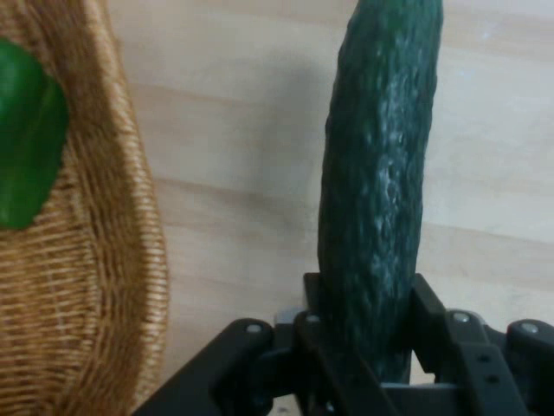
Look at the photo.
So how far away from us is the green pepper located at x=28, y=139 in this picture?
22.9 cm

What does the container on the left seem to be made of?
It seems to be made of woven wicker.

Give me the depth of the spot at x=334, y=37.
28.3 cm

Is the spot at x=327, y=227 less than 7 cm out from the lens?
Nope

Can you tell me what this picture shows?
A black gripper is holding a dark green cucumber over a pale wooden surface, beside a woven basket with a green pepper in it.

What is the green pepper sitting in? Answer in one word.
Basket

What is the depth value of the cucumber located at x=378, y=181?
15.3 cm

